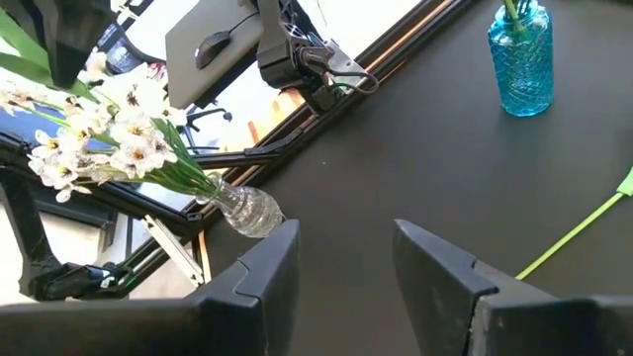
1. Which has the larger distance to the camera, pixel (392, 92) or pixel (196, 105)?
pixel (196, 105)
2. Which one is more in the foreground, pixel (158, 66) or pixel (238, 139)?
pixel (238, 139)
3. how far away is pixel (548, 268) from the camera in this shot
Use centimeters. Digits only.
30.5
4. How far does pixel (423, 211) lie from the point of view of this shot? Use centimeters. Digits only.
40.2
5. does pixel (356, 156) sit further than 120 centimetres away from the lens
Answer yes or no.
No
